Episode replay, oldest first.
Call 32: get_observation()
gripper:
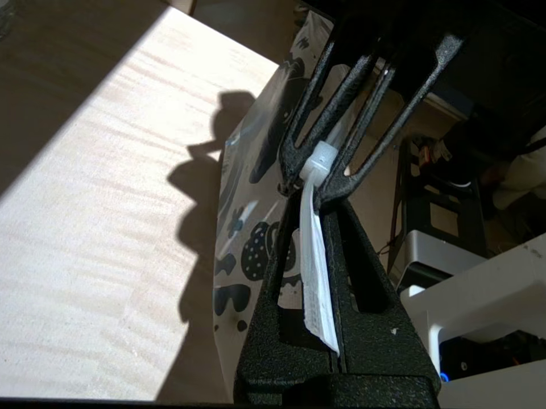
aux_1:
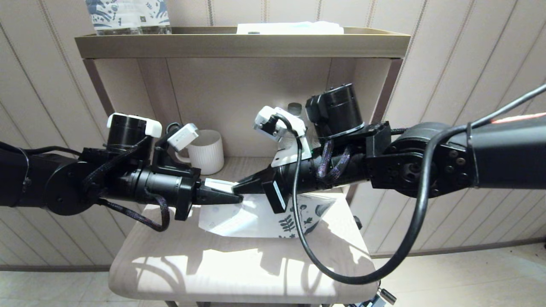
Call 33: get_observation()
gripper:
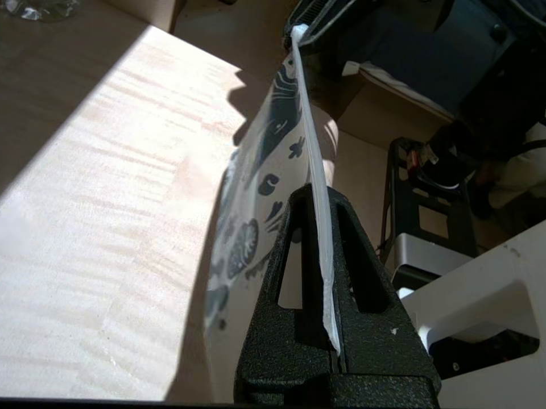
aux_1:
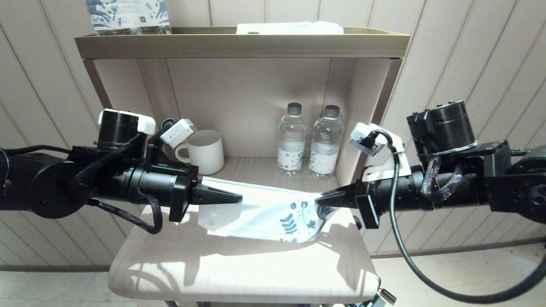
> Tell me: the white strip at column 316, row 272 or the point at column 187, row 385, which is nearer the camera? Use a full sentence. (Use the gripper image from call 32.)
Of the white strip at column 316, row 272 and the point at column 187, row 385, the one in front from the camera's view is the white strip at column 316, row 272.
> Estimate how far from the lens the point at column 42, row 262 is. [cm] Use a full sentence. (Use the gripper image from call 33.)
The distance between the lens and the point at column 42, row 262 is 20.0 cm.
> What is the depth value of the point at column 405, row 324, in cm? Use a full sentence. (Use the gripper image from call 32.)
The scene depth at the point at column 405, row 324 is 7.6 cm.
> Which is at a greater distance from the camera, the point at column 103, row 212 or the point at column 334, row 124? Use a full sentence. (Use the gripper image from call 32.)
Checking the point at column 103, row 212 against the point at column 334, row 124, the farther from the camera turns out to be the point at column 103, row 212.
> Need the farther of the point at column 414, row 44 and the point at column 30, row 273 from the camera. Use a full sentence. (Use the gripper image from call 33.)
Ranking the point at column 414, row 44 and the point at column 30, row 273 by depth, the farther comes out as the point at column 414, row 44.
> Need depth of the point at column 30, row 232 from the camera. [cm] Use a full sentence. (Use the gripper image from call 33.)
Relative to the camera, the point at column 30, row 232 sits at a depth of 20.6 cm.
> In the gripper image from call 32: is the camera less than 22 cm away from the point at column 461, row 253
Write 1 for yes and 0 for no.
0
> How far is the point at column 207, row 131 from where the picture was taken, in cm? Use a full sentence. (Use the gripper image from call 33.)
Relative to the camera, the point at column 207, row 131 sits at a depth of 29.7 cm.
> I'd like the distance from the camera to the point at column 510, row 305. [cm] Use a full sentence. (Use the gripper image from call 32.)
The range from the camera to the point at column 510, row 305 is 32.8 cm.
